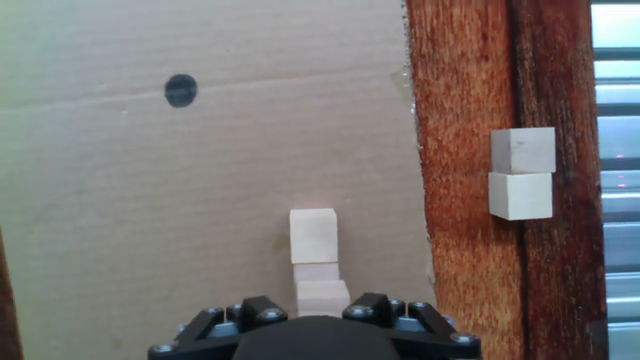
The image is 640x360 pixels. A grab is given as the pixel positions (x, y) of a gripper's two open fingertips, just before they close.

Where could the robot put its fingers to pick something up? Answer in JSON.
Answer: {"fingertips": [[461, 166], [563, 180]]}

